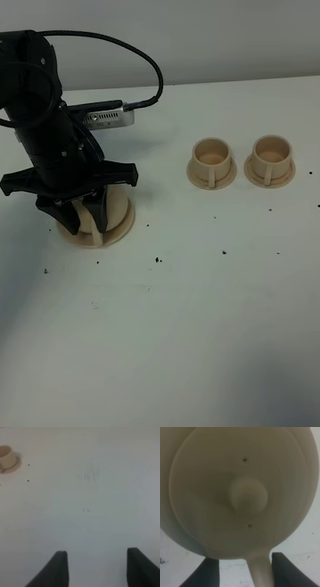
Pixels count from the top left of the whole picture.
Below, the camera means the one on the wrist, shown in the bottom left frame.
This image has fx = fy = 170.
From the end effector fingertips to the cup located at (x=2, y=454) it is 448 mm.
